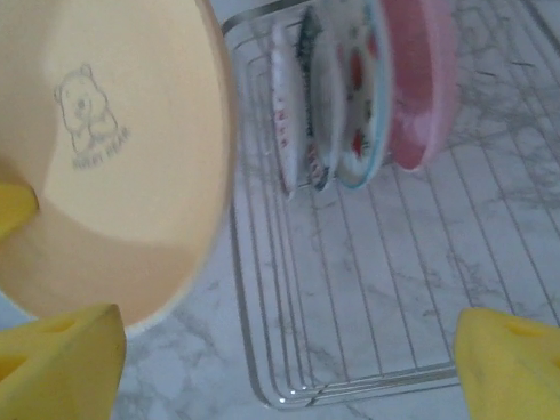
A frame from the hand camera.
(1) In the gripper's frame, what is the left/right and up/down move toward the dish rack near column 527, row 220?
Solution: The in-plane displacement from the gripper axis to the dish rack near column 527, row 220 amounts to 22.6 cm right and 16.3 cm down.
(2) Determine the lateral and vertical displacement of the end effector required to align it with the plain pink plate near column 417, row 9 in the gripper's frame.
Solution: Move the gripper 9.3 cm right and 3.2 cm up.
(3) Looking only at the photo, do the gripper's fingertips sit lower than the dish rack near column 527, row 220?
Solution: Yes.
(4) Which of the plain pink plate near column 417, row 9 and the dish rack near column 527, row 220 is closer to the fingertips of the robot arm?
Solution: The plain pink plate is closer.
